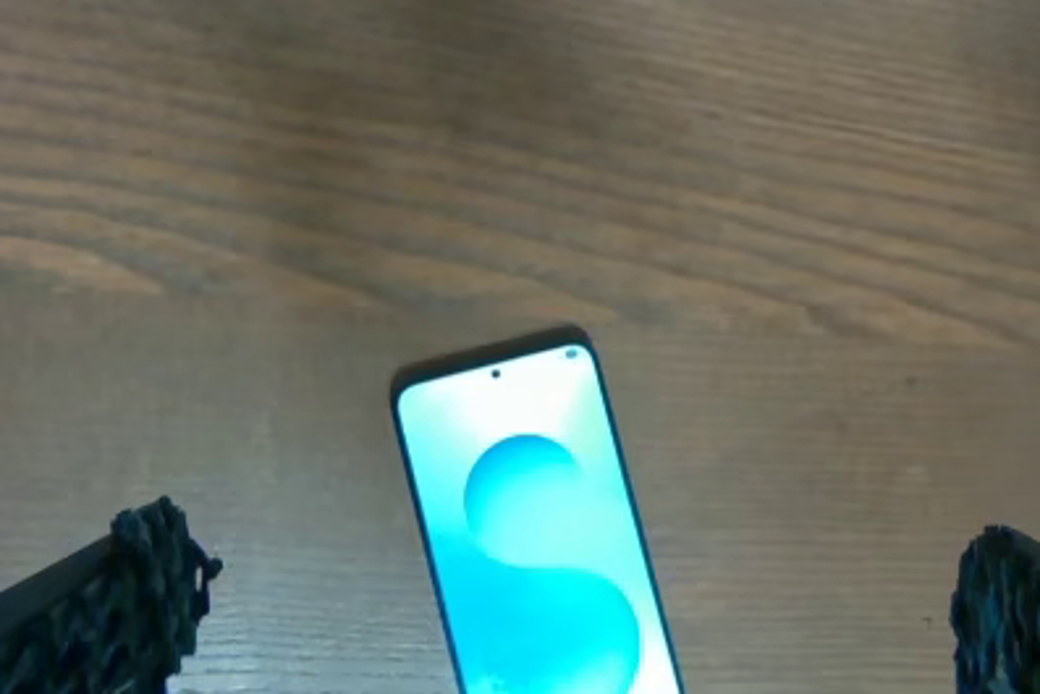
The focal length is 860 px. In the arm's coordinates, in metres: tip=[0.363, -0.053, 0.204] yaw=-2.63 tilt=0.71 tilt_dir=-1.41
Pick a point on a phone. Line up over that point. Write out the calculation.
Phone: pixel (567, 679)
Going straight down, the gripper lands at: (404, 489)
Error right in the image ≈ 0.057 m
Error up in the image ≈ -0.063 m
Image right, in the arm's axes = (cos(yaw), sin(yaw)) = (cos(-2.63), sin(-2.63)) = (-0.872, -0.490)
Image up, in the arm's axes = (-sin(yaw), cos(yaw)) = (0.490, -0.872)
Move = error right * image right + error up * image up = 0.057 * (-0.872, -0.490) + (-0.063) * (0.490, -0.872) = (-0.081, 0.027) m
New position = tip + move = (0.363, -0.053) + (-0.081, 0.027) = (0.282, -0.026) m
Length of the move = sqrt((-0.081)^2 + 0.027^2) = 0.085 m
Lined up before moving (within 0.02 m)? 0.085 >= 0.02, so no
